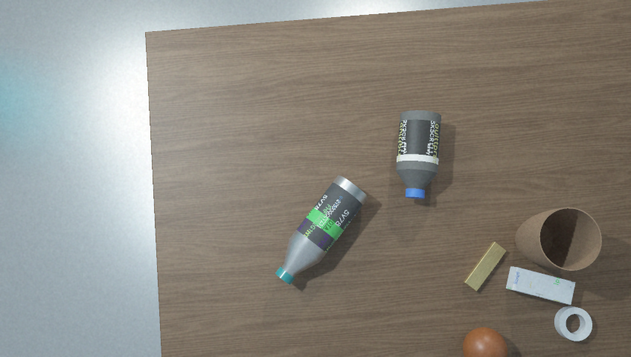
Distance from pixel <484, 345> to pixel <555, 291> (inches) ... 6
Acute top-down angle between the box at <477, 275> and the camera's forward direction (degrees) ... 35
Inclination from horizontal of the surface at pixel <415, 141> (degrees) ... 19
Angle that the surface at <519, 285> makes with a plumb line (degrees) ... 90
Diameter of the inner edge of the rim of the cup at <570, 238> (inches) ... 3
